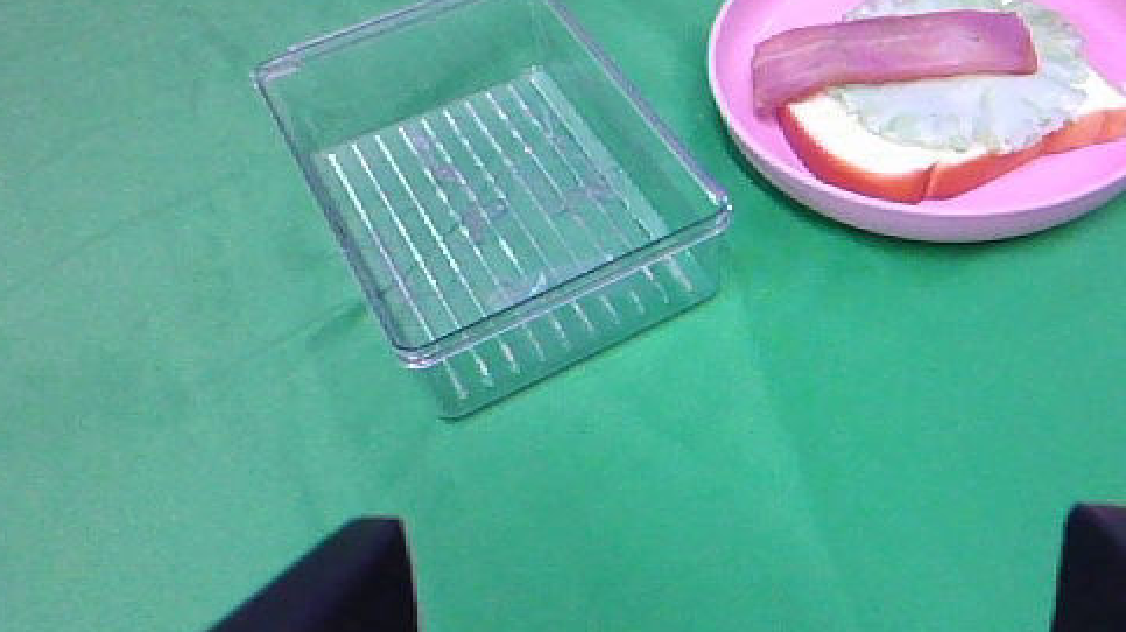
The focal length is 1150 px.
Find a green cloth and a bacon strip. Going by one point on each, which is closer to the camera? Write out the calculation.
Green cloth: at (737, 563), depth ≈ 38.8 cm
Bacon strip: at (949, 43), depth ≈ 51.1 cm
Comparison: 38.8 < 51.1
Answer: green cloth
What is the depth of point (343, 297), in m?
0.474
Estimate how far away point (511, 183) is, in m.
0.513
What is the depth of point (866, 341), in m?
0.447
